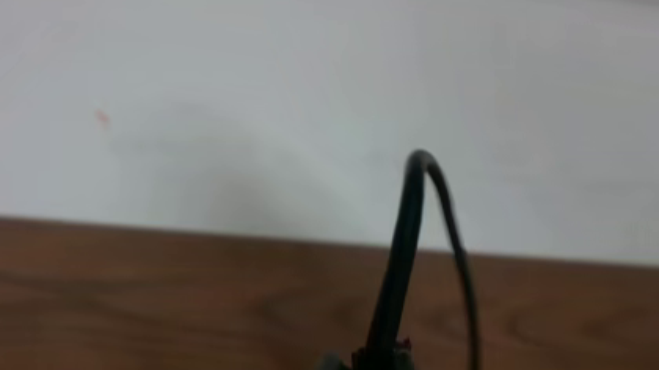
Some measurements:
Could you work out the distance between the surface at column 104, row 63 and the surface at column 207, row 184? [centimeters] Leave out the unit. 16.6
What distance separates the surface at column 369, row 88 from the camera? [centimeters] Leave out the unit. 48.7
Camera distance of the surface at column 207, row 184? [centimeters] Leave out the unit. 58.3
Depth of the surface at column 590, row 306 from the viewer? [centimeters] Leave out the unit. 60.9
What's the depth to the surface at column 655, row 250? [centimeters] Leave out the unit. 65.9
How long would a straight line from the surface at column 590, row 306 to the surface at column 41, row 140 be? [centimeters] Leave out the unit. 65.4
